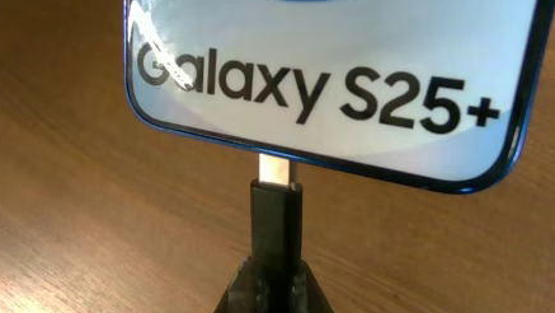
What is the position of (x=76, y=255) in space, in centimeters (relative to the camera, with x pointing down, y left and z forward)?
(10.7, 21.9, 45.9)

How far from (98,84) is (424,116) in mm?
524

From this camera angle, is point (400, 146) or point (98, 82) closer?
point (400, 146)

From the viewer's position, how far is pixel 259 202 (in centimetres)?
8.7

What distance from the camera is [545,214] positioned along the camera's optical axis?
348 mm

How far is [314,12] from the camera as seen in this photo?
0.066 metres

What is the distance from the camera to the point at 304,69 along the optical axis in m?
0.069

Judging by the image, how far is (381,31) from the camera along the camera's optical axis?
6.3cm

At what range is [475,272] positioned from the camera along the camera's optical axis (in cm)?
35.1

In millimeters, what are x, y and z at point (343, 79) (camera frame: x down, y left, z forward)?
(-13, -11, 67)

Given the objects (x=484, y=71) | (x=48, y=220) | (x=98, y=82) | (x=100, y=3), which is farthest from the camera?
(x=100, y=3)

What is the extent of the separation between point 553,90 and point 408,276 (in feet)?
0.711

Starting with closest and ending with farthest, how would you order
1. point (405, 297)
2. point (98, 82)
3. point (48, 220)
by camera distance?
point (405, 297)
point (48, 220)
point (98, 82)

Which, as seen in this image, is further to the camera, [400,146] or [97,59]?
[97,59]

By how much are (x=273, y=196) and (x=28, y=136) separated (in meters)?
0.543

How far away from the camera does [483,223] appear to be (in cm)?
35.9

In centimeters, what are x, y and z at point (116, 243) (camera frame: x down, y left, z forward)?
(9.2, 17.2, 44.9)

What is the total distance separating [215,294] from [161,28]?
367mm

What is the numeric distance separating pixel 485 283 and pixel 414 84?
343mm

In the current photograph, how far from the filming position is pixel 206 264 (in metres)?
0.417

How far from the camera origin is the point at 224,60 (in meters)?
0.073

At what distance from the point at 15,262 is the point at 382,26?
21.21 inches
